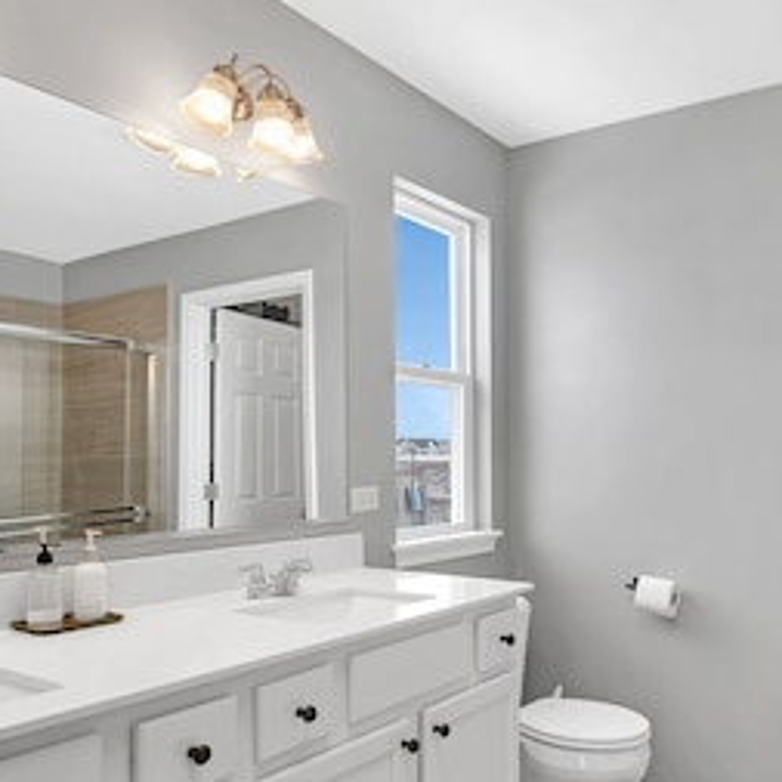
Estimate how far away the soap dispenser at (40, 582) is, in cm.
162.7
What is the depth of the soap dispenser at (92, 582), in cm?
168.6
